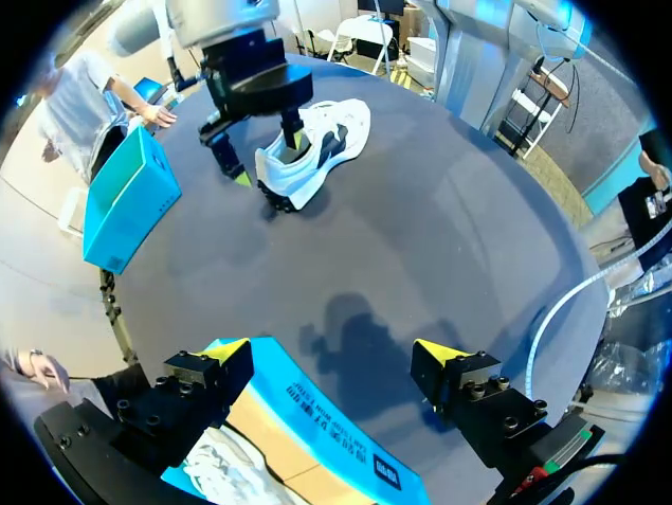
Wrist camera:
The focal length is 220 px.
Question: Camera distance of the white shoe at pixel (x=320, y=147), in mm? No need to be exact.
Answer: 329 mm or so.

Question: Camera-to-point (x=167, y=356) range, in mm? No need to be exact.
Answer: The depth is 321 mm.

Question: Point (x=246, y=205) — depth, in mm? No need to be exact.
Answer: It's about 402 mm away.

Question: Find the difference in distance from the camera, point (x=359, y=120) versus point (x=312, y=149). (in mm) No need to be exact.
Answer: Looks like 63 mm.

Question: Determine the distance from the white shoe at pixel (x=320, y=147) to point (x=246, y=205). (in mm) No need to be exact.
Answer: About 182 mm.

